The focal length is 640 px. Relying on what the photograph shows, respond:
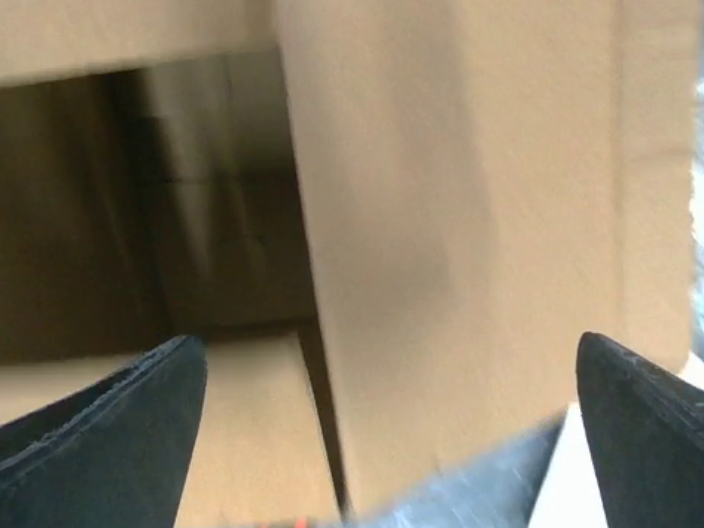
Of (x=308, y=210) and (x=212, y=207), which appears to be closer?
(x=308, y=210)

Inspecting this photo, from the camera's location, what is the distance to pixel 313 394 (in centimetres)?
17.4

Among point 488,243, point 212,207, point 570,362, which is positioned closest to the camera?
point 488,243

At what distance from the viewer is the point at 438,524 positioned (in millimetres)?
378

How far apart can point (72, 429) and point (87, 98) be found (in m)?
0.224

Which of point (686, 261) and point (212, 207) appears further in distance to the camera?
point (212, 207)

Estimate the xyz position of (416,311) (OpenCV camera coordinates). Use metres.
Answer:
(0.018, 0.013, 0.178)

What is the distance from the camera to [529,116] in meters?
0.179

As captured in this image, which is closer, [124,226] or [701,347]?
[124,226]

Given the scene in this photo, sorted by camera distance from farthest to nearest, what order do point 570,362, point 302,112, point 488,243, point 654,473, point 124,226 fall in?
point 124,226 → point 570,362 → point 488,243 → point 302,112 → point 654,473

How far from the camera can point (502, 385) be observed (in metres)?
0.200

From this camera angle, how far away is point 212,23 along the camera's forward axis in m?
0.148

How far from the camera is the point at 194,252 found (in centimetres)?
33.2

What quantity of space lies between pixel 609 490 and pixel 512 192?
0.089 m

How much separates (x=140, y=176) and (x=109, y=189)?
30mm

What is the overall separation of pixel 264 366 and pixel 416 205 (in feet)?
0.191

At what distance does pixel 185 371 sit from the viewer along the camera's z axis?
136 mm

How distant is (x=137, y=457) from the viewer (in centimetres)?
11.2

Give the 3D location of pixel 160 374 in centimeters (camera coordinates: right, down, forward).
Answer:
(-3.5, 2.0, 12.2)

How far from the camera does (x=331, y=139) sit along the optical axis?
0.156 m

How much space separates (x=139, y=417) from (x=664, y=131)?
175mm

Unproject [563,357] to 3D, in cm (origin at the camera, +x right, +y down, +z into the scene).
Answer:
(7.0, 3.1, 20.8)

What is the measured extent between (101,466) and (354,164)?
91mm
